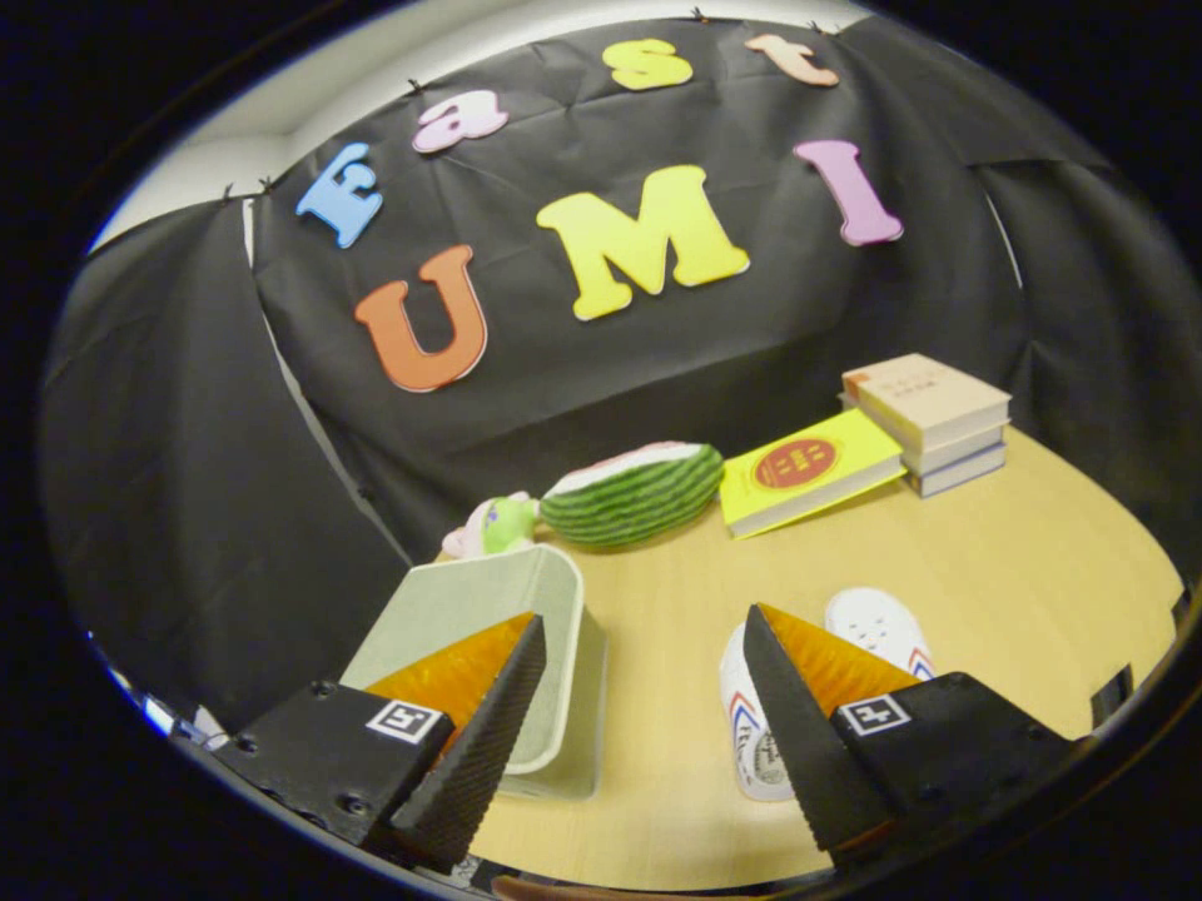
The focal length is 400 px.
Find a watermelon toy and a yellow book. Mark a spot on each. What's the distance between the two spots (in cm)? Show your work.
Watermelon toy: at (635, 492), depth ≈ 56.8 cm
Yellow book: at (810, 469), depth ≈ 55.7 cm
Offset across the image ≈ 26.0 cm
Depth offset = 56.8 - 55.7 = 1.1 cm
Straight-line distance = √(offset across the image² + depth offset²) = √(26.0² + 1.1²) = 26.0 cm
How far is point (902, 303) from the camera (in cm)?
66.3
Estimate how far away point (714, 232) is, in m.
0.637
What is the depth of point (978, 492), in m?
0.426
